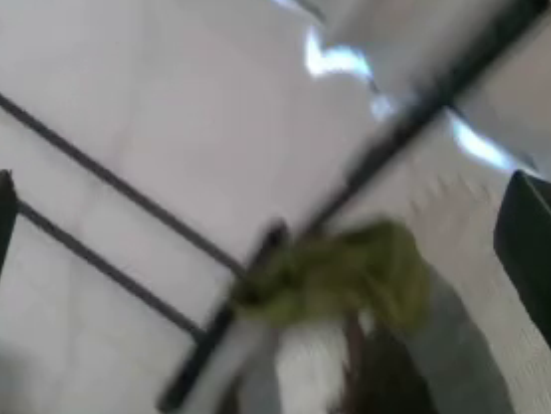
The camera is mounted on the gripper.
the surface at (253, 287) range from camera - 732 mm
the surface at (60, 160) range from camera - 1111 mm
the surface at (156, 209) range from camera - 1128 mm
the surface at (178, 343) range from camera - 1040 mm
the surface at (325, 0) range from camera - 1487 mm
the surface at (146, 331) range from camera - 1028 mm
